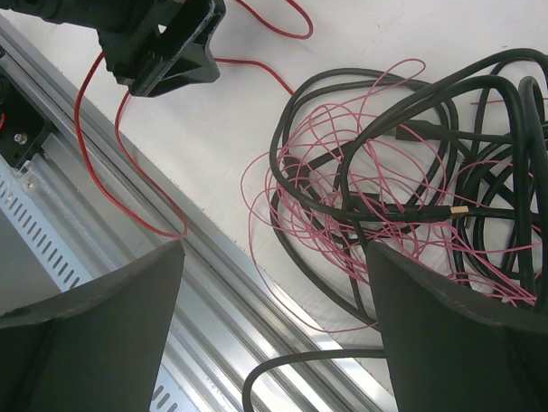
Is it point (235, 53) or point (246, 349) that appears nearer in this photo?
point (246, 349)

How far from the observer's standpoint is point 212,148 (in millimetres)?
337

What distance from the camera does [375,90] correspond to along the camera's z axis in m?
0.30

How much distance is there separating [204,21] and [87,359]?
197 millimetres

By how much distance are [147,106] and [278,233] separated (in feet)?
0.65

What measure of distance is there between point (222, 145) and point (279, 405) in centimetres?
23.3

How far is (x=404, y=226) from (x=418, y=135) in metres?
0.07

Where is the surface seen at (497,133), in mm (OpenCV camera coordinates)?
(172, -56, 266)

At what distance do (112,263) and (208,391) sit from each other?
15.4cm

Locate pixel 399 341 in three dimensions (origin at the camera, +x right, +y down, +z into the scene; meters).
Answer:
(0.040, 0.043, 0.111)

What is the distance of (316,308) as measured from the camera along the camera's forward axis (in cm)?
28.8

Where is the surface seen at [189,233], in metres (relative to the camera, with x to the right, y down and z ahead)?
(-0.080, 0.026, 0.333)

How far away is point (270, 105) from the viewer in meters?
0.33

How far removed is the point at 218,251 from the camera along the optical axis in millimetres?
321

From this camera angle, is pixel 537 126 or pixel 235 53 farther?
pixel 235 53

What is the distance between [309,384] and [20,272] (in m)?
0.34

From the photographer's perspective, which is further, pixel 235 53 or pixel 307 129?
pixel 235 53

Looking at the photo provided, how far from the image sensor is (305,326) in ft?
0.95

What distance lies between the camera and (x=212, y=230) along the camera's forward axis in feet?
1.07

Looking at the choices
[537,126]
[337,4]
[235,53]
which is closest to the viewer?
[537,126]

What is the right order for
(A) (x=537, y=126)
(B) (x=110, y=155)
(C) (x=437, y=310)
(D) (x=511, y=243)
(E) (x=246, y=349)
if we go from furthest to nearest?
(B) (x=110, y=155) → (E) (x=246, y=349) → (D) (x=511, y=243) → (A) (x=537, y=126) → (C) (x=437, y=310)

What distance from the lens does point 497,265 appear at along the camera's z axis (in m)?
0.25

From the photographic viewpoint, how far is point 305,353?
27.4cm
